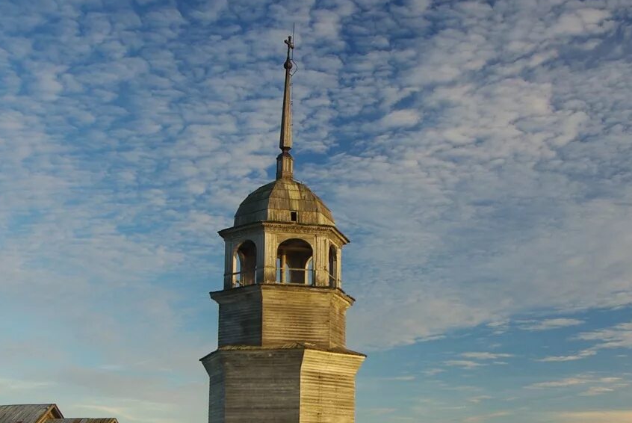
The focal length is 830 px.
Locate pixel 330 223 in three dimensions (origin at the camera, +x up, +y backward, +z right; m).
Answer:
(-0.42, -24.57, 0.46)

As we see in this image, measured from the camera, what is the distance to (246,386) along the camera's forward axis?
73.1 ft

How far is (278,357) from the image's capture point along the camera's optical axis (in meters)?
22.2

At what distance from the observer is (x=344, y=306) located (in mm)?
24397

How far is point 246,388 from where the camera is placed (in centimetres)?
2227

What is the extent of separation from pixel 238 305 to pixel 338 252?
142 inches

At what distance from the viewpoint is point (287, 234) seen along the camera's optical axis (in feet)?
78.6

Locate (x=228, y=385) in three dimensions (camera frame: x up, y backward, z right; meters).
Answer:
(-4.75, -22.38, -2.36)

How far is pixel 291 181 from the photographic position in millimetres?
25090

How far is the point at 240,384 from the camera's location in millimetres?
22308

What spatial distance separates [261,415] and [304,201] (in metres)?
6.37

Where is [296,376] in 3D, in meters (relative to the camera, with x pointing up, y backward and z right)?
(-4.45, -22.01, -0.49)

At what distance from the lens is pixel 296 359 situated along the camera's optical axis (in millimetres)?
22104

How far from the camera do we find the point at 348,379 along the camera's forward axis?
916 inches
